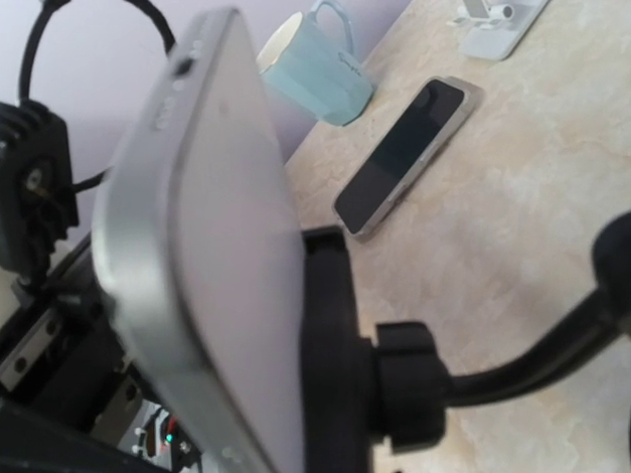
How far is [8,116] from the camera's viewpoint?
135 millimetres

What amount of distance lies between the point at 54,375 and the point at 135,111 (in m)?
0.49

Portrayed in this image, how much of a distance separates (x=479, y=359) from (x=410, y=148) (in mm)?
195

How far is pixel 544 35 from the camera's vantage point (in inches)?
14.04

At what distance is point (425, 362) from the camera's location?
0.10m

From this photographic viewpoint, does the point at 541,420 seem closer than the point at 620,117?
Yes

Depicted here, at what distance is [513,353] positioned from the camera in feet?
0.85

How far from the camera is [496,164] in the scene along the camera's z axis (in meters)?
0.34

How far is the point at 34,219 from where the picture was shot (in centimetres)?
15.2

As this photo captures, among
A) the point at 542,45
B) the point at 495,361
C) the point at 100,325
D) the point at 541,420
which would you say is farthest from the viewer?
the point at 542,45

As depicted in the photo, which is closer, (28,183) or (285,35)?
(28,183)

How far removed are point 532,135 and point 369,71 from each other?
0.29 m

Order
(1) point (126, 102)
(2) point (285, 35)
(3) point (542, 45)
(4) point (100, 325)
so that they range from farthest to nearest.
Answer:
(1) point (126, 102), (2) point (285, 35), (3) point (542, 45), (4) point (100, 325)

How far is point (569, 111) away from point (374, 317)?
0.629 ft

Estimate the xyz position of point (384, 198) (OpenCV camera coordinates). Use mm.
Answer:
(55, -30, 405)

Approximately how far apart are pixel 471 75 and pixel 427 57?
0.09 meters

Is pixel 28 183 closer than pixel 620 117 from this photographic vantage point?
Yes

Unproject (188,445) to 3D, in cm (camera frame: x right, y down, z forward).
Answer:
(-11.9, 19.6, 45.5)

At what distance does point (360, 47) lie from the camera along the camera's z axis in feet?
2.07

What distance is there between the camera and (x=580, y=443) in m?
0.21

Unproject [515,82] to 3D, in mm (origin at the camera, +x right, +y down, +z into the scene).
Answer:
(150, -115, 361)

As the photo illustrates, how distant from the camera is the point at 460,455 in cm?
25.2

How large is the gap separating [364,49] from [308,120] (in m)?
0.12
